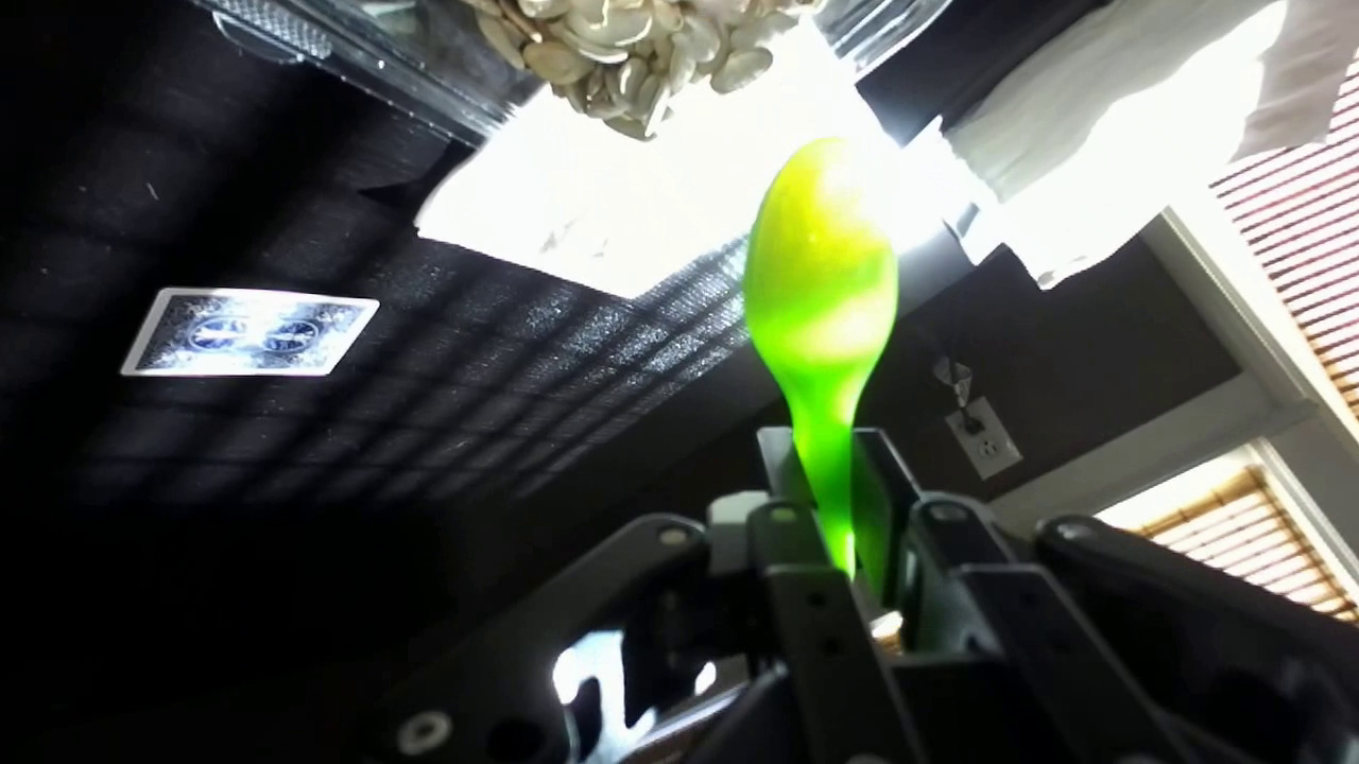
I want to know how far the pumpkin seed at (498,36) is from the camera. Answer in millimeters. It's 218 millimeters away.
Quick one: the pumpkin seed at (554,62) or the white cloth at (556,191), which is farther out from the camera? The white cloth, I'd say.
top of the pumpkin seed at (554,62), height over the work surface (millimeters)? Its top is 51 millimeters up.
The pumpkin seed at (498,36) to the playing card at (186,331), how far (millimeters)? It's about 212 millimeters.
